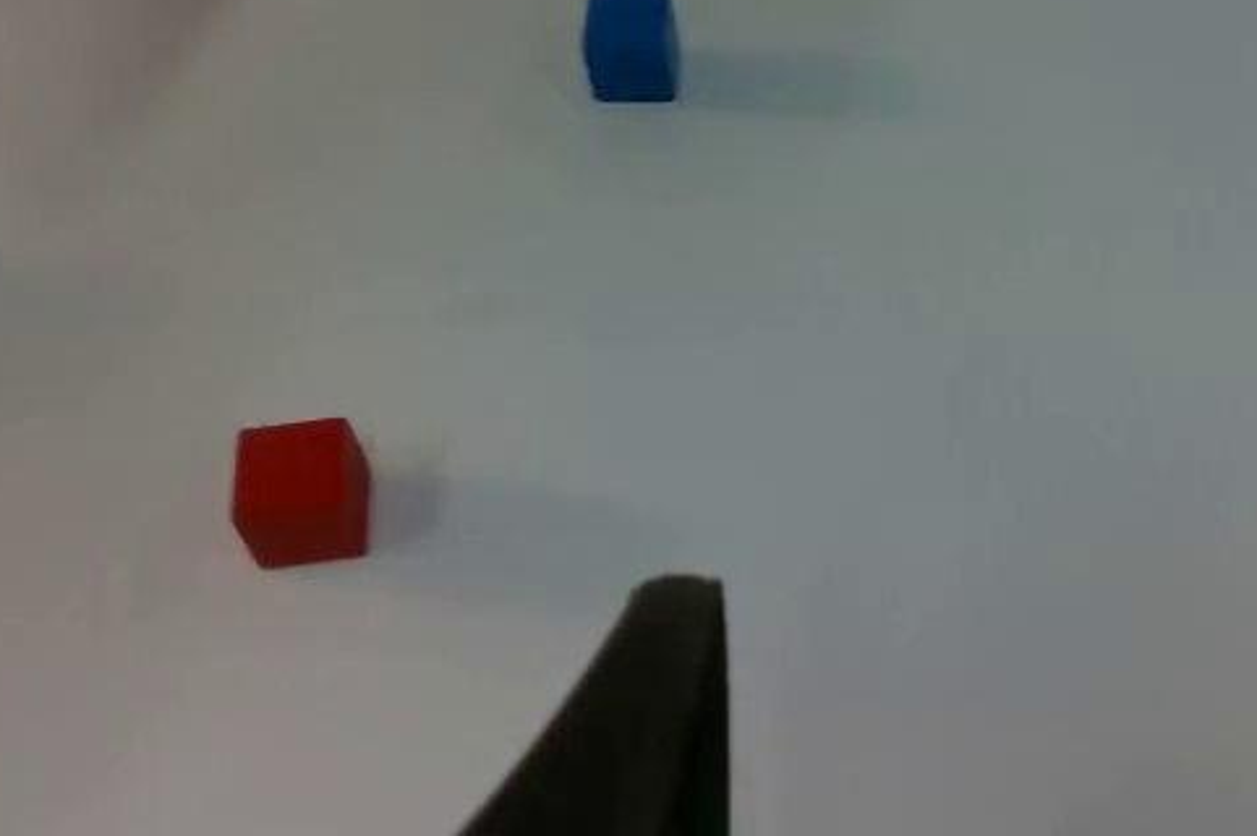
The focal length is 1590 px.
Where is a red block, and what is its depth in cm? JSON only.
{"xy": [301, 471], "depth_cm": 42.8}
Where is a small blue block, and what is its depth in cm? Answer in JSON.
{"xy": [631, 45], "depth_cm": 53.1}
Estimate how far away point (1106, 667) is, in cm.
41.1
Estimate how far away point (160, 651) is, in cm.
42.5
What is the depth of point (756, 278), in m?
0.499
